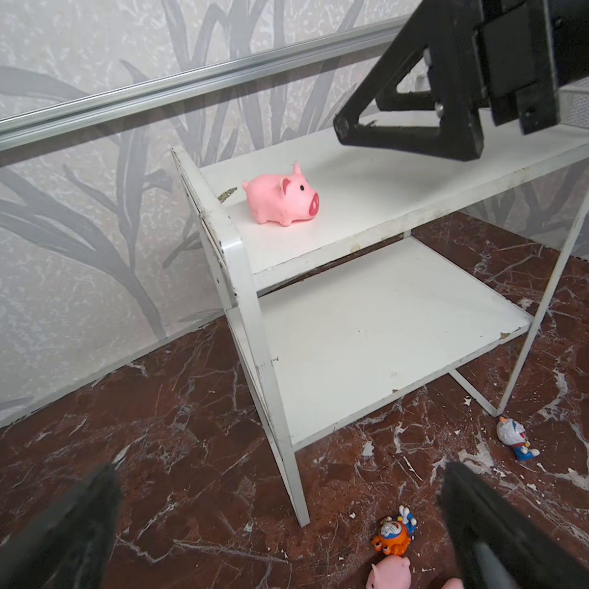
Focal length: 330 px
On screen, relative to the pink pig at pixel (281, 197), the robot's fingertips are lower.
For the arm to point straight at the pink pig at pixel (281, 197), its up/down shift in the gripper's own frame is 1.8 inches up.
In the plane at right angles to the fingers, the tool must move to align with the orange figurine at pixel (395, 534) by 4.8 inches right and 10.8 inches down.
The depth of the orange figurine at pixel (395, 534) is 13.5 inches.
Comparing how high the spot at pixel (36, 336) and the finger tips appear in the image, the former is higher.
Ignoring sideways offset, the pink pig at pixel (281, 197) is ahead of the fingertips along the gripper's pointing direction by 5.6 inches.
